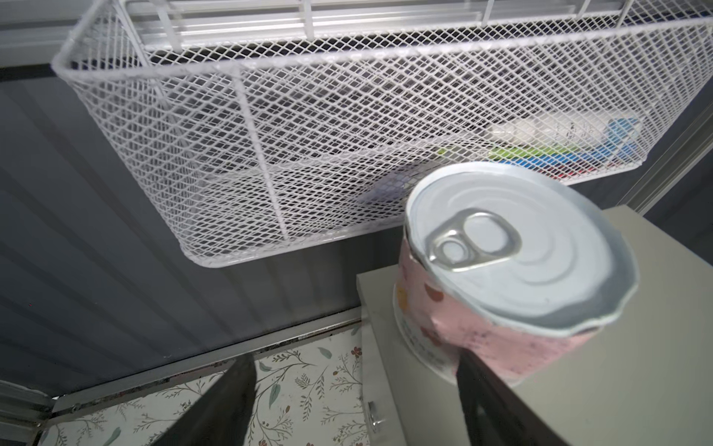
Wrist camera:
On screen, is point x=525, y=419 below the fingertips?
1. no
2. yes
2

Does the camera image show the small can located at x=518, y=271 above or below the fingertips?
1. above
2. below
1

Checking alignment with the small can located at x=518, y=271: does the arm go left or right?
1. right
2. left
1

